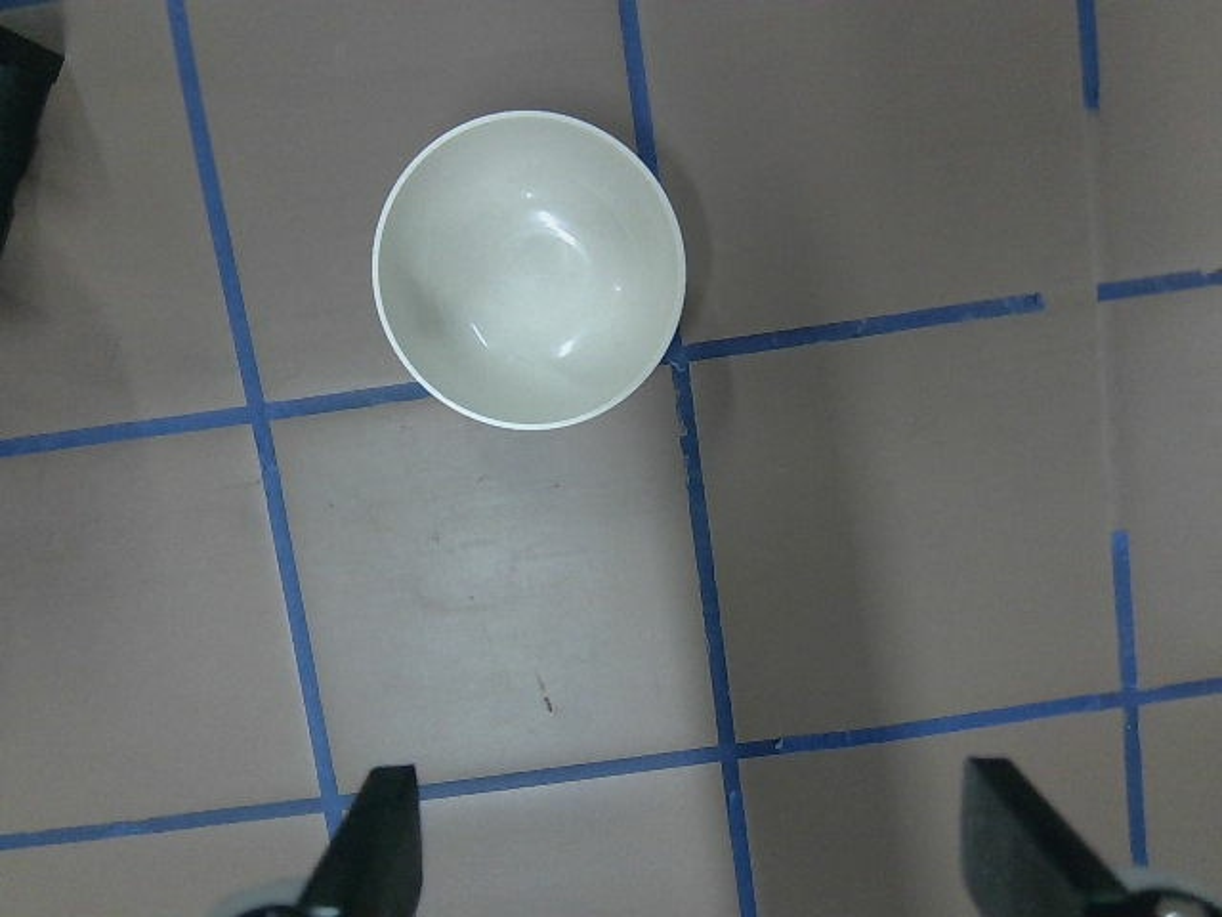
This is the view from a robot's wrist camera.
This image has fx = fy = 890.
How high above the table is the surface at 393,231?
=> Its height is 4.6 cm.
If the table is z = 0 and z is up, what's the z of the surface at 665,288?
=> It's 4.0 cm up.
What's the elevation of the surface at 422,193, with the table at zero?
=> Its height is 4.2 cm.
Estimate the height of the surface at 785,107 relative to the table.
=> Its height is 0.0 cm.
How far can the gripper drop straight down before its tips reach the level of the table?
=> The drop is 35.2 cm.
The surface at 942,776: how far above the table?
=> It's 0.0 cm up.
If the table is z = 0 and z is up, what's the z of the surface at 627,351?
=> It's 2.2 cm up.
